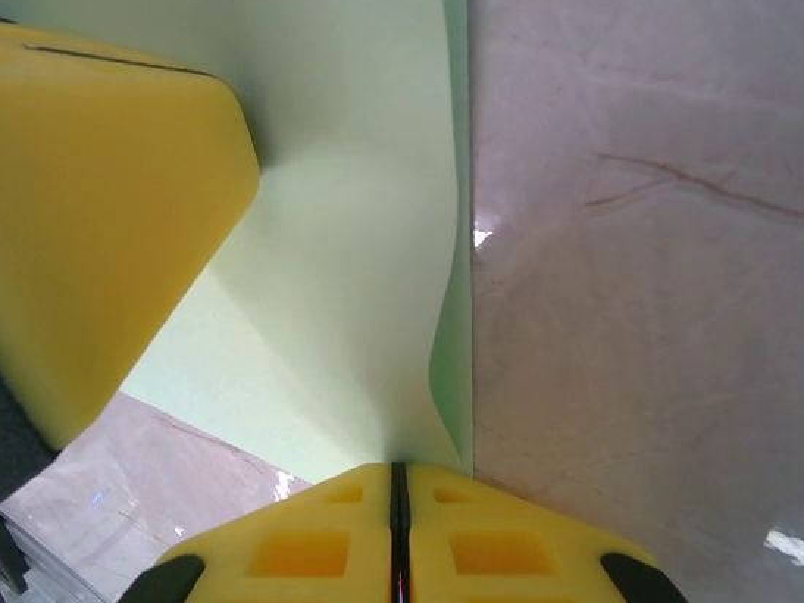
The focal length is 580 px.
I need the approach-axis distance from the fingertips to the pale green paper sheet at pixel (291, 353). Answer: Approx. 1.2 centimetres
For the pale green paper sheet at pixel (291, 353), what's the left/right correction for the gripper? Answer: Left 1.8 centimetres
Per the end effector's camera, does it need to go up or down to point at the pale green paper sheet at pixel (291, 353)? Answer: Up
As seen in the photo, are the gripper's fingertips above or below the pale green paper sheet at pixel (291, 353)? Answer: Below
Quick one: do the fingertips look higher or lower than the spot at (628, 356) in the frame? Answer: Lower
